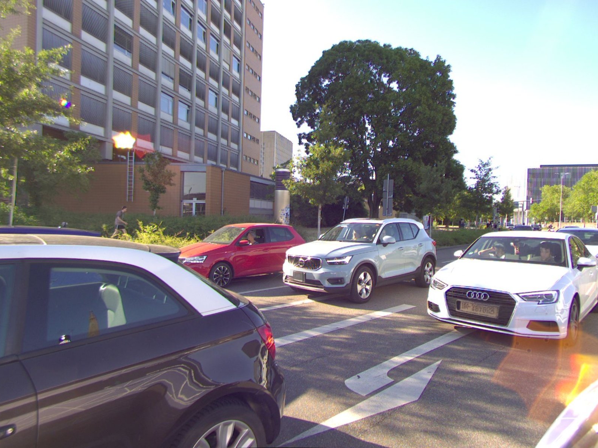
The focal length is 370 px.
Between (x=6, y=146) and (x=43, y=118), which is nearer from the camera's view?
(x=6, y=146)

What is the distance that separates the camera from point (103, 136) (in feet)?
104

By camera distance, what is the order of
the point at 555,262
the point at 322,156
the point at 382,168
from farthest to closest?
the point at 382,168 > the point at 322,156 > the point at 555,262

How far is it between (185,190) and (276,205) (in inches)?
374

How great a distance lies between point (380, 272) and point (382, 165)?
26003mm

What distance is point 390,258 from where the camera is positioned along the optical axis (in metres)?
7.79

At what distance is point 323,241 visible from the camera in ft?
25.0

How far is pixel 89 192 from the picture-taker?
28.8 m

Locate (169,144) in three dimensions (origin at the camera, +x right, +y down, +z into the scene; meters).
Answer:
(-14.64, -8.70, 41.43)

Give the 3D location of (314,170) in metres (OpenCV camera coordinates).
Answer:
(0.61, -2.09, 15.09)

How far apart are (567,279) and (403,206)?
147 feet

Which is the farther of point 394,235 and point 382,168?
point 382,168

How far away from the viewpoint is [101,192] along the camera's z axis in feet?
93.7

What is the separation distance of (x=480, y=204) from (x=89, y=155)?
3151 centimetres

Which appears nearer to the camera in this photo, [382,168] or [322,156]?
[322,156]

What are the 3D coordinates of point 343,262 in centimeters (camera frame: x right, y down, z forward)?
(83, 69, 694)

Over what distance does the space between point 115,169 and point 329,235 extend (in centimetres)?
2510

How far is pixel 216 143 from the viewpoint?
5160cm

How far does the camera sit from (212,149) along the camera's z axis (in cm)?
5064

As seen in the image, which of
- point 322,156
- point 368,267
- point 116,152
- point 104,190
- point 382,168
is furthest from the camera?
point 116,152

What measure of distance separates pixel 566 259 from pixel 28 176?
29081 mm

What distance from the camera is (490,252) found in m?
6.91

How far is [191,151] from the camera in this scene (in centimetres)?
4532
